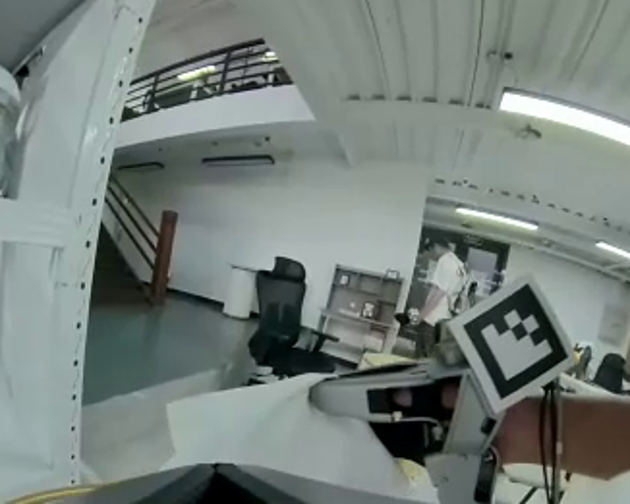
Does the point at <271, 192> sit beyond the 7 metres mark from the camera? Return a boolean.
Answer: False
So which is further, the point at <130, 499> or the point at <219, 97>?
Answer: The point at <219, 97>.
The point at <453, 157> — depth (m)?
Answer: 3.77 metres.
For this image, determine the depth of the point at <176, 91>. [m]
Answer: 4.07 metres.
What's the depth of the point at <329, 203> in this frame (m)?
Answer: 4.18 metres.
